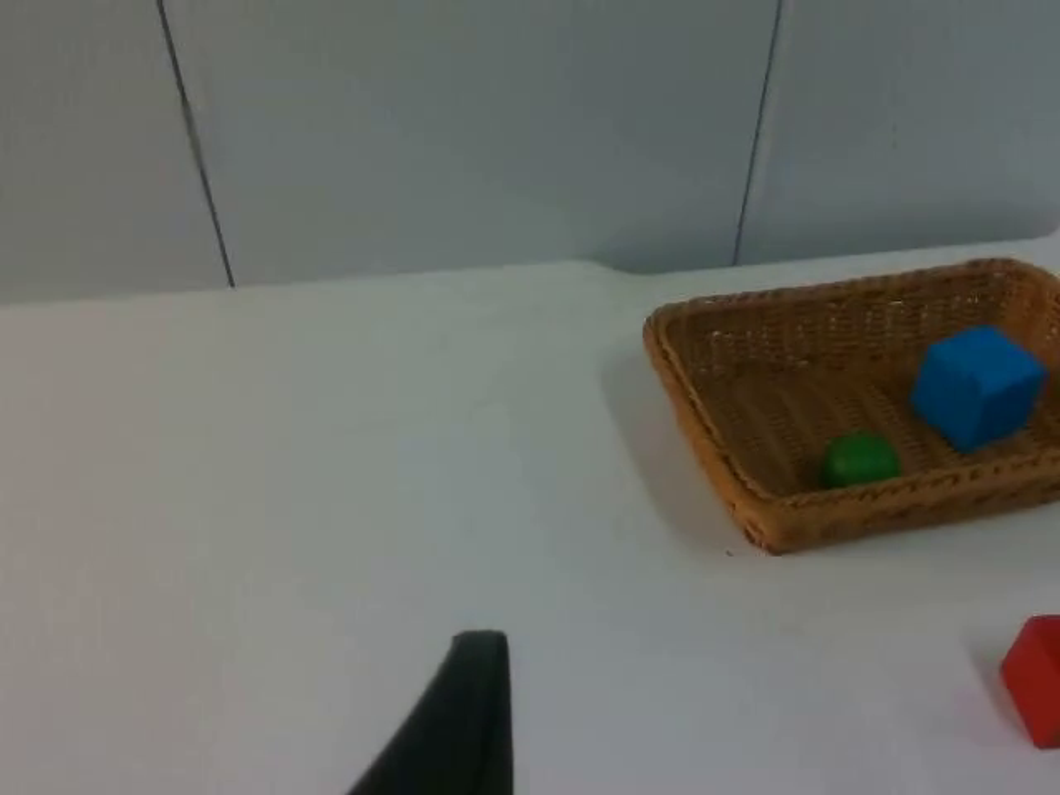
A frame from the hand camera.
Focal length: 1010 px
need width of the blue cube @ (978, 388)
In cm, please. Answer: Approx. 7.7 centimeters
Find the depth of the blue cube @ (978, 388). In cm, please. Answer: Approx. 59.8 centimeters
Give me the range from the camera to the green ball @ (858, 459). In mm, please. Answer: Approx. 575 millimeters
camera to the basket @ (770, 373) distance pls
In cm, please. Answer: Approx. 68.4 centimeters
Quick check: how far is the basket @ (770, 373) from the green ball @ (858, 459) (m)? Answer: Approx. 0.124 meters
